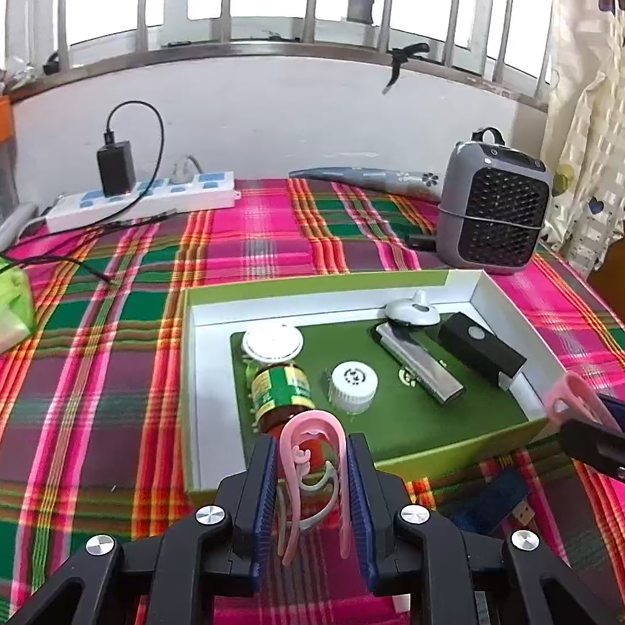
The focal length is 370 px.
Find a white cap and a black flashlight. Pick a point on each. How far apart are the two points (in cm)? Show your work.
White cap: at (354, 384), depth ≈ 20.5 cm
Black flashlight: at (481, 349), depth ≈ 22.9 cm
Offset across the image ≈ 9.4 cm
Depth offset = 22.9 − 20.5 = 2.4 cm
Distance = √(offset across the image² + depth offset²) = √(9.4² + 2.4²) = 9.7 cm
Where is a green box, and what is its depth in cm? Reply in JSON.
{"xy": [448, 451], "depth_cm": 16.2}
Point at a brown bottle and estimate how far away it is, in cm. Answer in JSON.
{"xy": [283, 396], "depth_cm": 17.9}
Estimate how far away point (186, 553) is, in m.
0.064
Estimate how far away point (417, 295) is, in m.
0.255
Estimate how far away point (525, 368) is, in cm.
24.1
